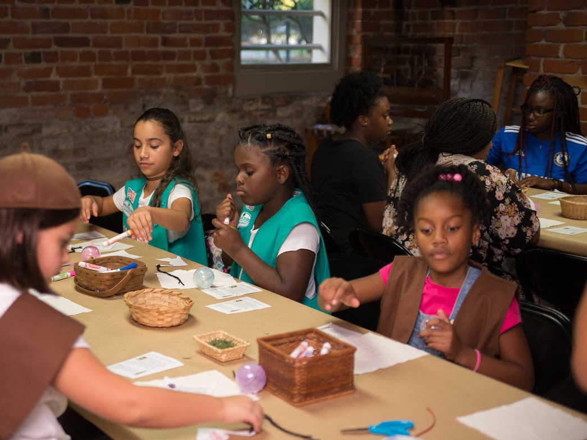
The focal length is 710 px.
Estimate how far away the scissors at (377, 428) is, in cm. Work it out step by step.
Opposite edges: (341, 429), (412, 429)
Real size across the view ≈ 14.9 cm
Size in the image = 412 − 341 = 71 px
Depth = focal length × real size / size in the image = 710 × 14.9 / 71 = 149.0 cm
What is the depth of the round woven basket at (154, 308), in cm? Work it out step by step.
Opposite edges: (123, 300), (193, 304)
Real size across the view ≈ 20.7 cm
Size in the image = √((193 − 123)² + (304 − 300)²) = 70 px
Depth = focal length × real size / size in the image = 710 × 20.7 / 70 = 210.0 cm
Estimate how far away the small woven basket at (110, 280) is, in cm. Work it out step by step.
Opposite edges: (73, 279), (145, 273)
Real size across the view ≈ 24.6 cm
Size in the image = √((145 − 73)² + (279 − 273)²) = 72 px
Depth = focal length × real size / size in the image = 710 × 24.6 / 72 = 242.6 cm
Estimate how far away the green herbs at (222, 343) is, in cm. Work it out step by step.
Opposite edges: (208, 343), (236, 343)
Real size across the view ≈ 7.5 cm
Size in the image = 236 − 208 = 28 px
Depth = focal length × real size / size in the image = 710 × 7.5 / 28 = 190.2 cm
